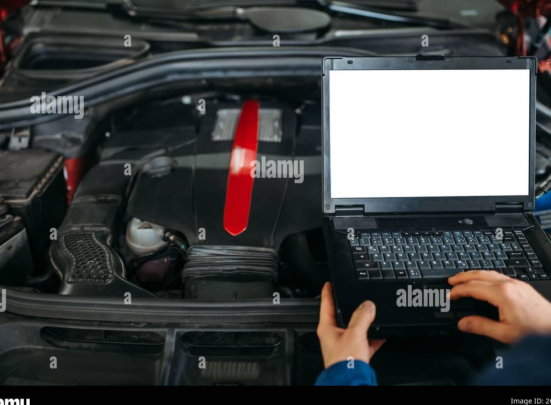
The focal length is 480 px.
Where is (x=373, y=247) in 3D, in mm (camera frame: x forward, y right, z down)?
(909, 186, 85)

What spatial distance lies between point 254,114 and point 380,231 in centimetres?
63

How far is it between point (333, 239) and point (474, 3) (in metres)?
1.28

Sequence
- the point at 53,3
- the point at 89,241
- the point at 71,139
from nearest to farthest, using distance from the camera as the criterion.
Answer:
the point at 89,241 < the point at 71,139 < the point at 53,3

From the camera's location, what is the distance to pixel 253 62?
1.39m

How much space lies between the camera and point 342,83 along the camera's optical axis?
95 cm

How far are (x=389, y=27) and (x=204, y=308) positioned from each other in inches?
45.5

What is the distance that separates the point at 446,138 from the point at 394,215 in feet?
0.63

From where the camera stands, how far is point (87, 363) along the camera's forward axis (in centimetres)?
87

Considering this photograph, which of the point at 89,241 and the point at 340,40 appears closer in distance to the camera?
the point at 89,241

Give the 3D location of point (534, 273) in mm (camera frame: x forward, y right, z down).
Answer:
(864, 466, 128)

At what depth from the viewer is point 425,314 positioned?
79 centimetres

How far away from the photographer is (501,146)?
0.98 metres

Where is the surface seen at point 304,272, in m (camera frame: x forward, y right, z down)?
(1.10, 0.07, 0.16)

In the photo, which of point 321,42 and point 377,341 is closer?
point 377,341

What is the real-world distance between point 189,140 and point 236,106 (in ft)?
0.69

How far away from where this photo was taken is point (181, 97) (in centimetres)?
158

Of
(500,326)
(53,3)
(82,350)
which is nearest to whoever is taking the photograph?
(500,326)

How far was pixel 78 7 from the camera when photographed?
5.43 feet

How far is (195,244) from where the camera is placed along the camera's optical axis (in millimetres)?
1048

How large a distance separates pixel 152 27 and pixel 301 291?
1047mm

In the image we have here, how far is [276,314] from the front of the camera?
86cm
